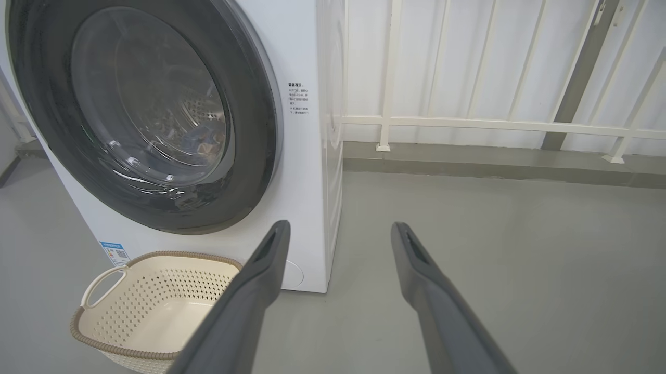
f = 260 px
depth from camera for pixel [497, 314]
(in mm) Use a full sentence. Seen from the camera, pixel [497, 314] lies at a depth of 554 millimeters.
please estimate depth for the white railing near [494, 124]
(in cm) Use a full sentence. The white railing near [494, 124] sits 111.3 centimeters from the camera.
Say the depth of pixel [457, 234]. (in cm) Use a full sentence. The z-distance from the camera to pixel [457, 234] is 81.1 centimeters.
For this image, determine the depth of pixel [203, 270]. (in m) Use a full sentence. Pixel [203, 270] sits 0.561 meters from the camera.
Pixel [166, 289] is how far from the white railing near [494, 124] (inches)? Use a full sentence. The white railing near [494, 124] and pixel [166, 289] sit about 52.2 inches from each other.
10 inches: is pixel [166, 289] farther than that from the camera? Yes.
